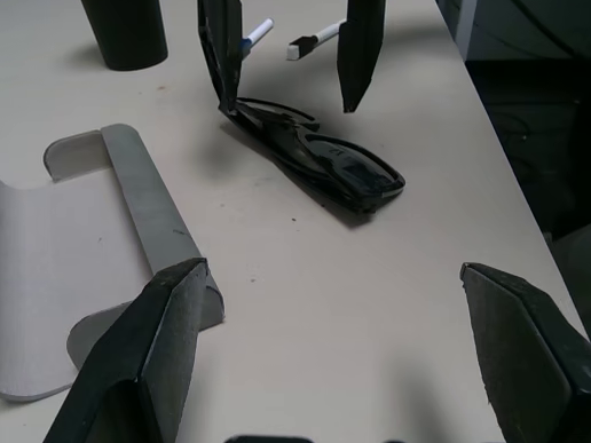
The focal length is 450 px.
### What distance separates point 158,49 from the camera (m)?
Looks like 0.417 metres.

### Compared with point 370,145, is point 512,128 closer to the camera?
no

### What's the depth to point 554,393 (m)?
That's 0.075 metres.

### Which is farther away in this picture, point 372,160 or point 73,65?
Point 73,65 is further.

### Estimate the camera's range to point 238,341. Report lengths in m.
It's roughly 0.171 metres from the lens.

